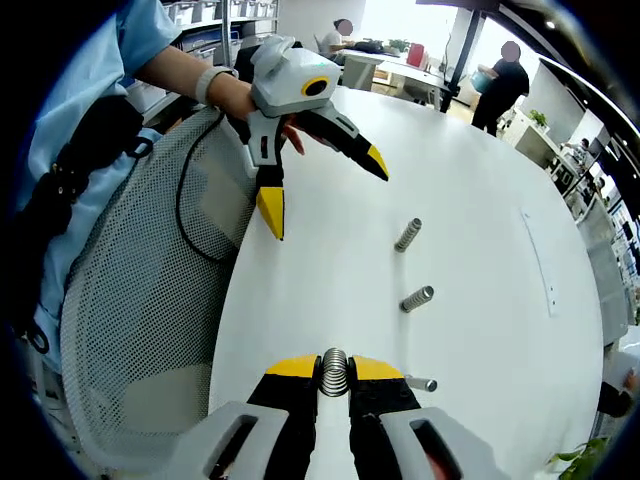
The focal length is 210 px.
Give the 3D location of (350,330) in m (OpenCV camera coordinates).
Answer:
(0.023, 0.082, 0.221)

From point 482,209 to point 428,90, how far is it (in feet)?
8.338

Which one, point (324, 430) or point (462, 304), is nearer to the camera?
point (324, 430)

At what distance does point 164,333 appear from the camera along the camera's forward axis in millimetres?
173

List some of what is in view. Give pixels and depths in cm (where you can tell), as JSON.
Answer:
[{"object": "spring", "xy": [334, 370], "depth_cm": 9.6}, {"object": "mesh chair", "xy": [150, 329]}]

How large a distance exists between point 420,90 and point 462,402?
2943mm

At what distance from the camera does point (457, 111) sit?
2.756m

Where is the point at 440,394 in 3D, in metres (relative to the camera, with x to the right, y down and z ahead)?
(0.132, 0.166, 0.188)

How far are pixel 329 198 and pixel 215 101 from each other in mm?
211

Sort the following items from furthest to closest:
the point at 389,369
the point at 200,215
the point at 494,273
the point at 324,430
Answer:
1. the point at 494,273
2. the point at 200,215
3. the point at 324,430
4. the point at 389,369

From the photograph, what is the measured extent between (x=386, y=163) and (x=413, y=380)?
354 mm

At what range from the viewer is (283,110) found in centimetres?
16.2

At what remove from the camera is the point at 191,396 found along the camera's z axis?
159mm

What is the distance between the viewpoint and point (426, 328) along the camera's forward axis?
0.227 meters

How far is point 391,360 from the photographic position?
0.681ft

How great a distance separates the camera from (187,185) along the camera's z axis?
21.2 cm

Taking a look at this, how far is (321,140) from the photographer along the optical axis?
24.1 centimetres

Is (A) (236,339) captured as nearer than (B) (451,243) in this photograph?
Yes
